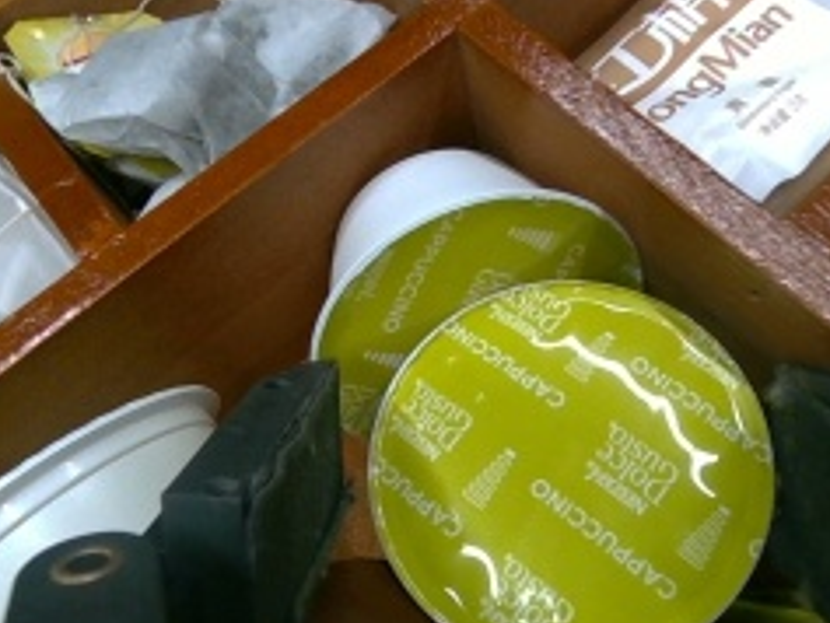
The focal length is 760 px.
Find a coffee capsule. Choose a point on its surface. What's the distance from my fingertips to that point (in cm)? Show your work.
Where the fingertips would meet: pixel (545, 404), depth ≈ 11.2 cm
Coffee capsule: pixel (569, 463), depth ≈ 8.2 cm
Forward = object depth - fingertip depth = 8.2 - 11.2 = -3.0 cm
Right of the fingertips ≈ 0.0 cm
Down from the fingertips ≈ 0.5 cm
Straight-line distance = √(forward² + right² + down²) = √((-3.0)² + 0.0² + 0.5²) = 3.0 cm
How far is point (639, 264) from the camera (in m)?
0.114
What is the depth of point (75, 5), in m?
0.137
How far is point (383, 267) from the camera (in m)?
0.098
